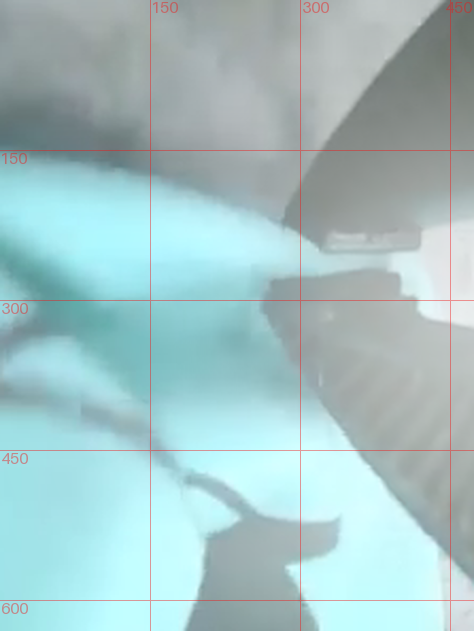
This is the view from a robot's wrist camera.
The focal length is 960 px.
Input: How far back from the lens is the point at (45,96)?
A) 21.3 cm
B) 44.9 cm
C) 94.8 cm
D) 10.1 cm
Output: D
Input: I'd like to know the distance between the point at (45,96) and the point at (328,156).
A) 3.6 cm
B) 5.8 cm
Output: A
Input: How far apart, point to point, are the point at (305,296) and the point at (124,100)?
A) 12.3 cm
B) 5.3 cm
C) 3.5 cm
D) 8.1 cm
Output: C
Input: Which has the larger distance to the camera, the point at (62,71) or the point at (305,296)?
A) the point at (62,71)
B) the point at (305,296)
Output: B
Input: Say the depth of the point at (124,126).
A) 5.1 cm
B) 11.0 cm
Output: B
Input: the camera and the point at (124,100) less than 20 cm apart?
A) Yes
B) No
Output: A
